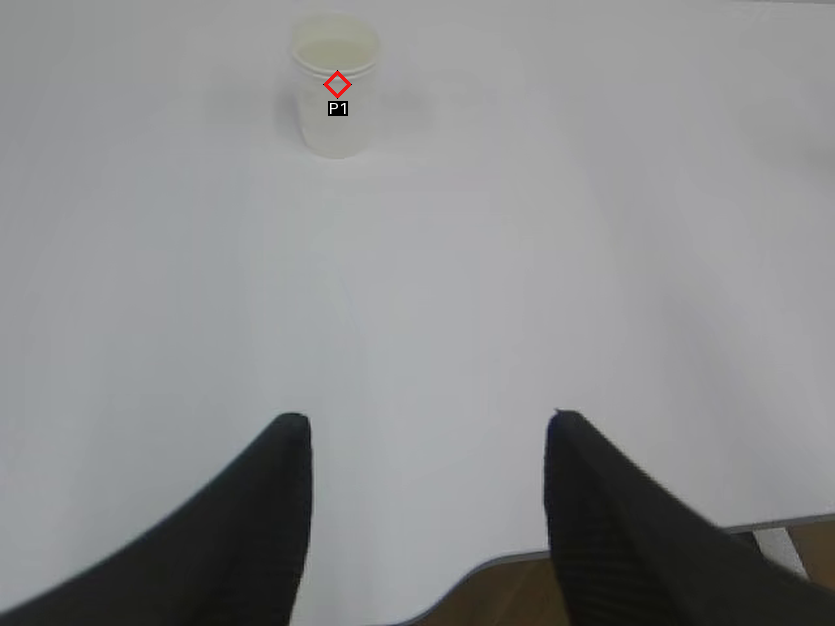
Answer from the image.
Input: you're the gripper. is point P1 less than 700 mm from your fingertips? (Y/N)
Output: Y
